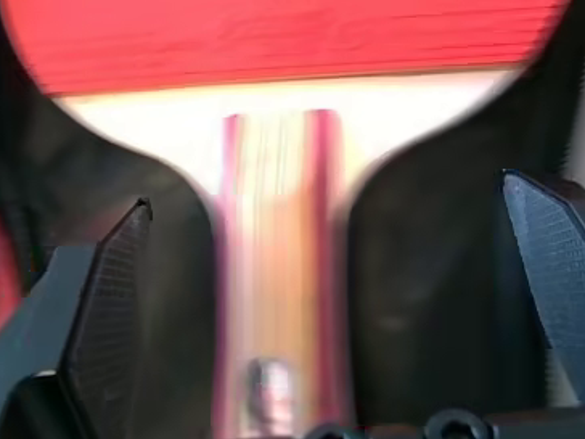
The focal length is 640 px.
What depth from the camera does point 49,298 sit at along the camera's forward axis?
0.091 metres

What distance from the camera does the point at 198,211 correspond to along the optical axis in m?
0.156

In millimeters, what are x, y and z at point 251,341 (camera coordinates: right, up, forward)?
(-9, -26, 141)

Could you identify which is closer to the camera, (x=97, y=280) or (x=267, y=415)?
(x=97, y=280)

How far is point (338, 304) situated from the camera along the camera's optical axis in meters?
0.141

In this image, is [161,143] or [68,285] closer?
[68,285]

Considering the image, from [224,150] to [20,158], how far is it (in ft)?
0.200

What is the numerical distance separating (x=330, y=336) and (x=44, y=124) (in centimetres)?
9.4

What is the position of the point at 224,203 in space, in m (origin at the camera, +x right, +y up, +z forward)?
(-0.015, 0.004, 0.146)

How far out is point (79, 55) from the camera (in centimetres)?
16.0

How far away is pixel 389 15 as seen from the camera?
0.467 ft

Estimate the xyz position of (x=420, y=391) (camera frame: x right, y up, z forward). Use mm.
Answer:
(29, -38, 143)

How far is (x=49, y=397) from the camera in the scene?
3.17 inches

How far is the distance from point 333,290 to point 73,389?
70 mm

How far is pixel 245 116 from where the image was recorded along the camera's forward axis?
14.9 cm

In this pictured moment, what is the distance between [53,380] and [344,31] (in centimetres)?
10.0

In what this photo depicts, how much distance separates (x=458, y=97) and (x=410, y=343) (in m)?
0.056

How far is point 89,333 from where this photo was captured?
3.47 inches

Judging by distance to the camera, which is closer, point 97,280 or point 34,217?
point 97,280

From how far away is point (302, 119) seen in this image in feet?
0.476

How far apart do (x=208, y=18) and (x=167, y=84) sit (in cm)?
1.9
